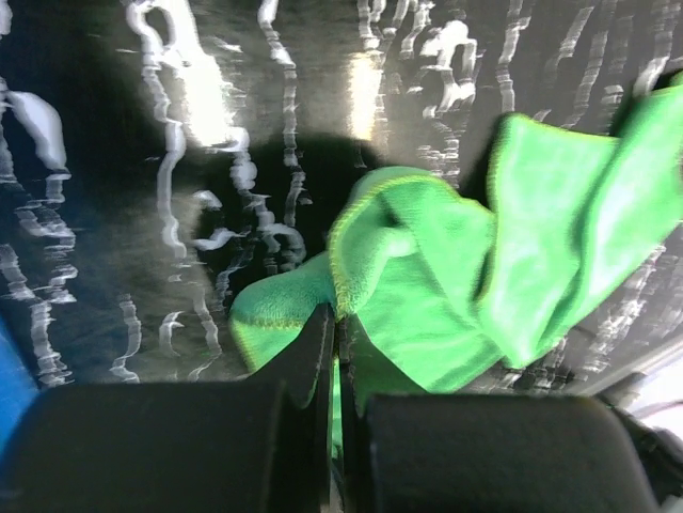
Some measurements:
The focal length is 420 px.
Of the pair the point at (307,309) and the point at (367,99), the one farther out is the point at (367,99).
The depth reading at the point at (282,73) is 17 cm.
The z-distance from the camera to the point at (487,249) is 29 cm.
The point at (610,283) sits 37 cm from the camera.
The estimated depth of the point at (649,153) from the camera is 32 cm.
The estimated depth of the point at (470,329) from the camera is 33 cm.
